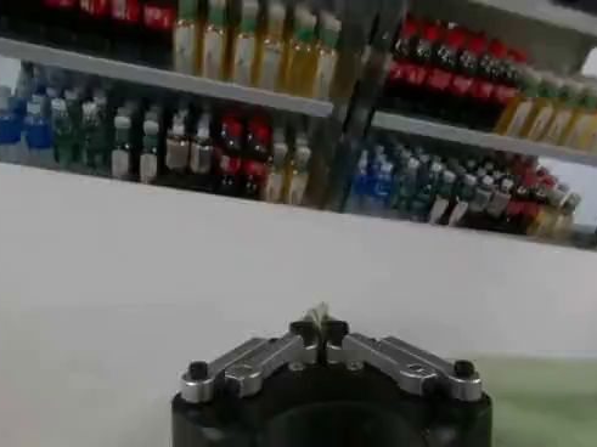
Is the spot at pixel (226, 211) more in the foreground than the shirt at (586, 390)? Yes or no? Answer: No.
What's the depth to the spot at pixel (550, 408)? In millimetres, please. Answer: 295mm from the camera.
Looking at this photo, is the spot at pixel (535, 241) or the spot at pixel (304, 145) farther from where the picture was taken? Answer: The spot at pixel (535, 241) is the more distant one.
Measure the spot at pixel (226, 211) to the shirt at (586, 390), straight line. In millimetres, please. Answer: The distance is about 347mm.
I'd like the distance from the camera to the spot at pixel (214, 40). In millimetres, please. Answer: About 996mm from the camera.
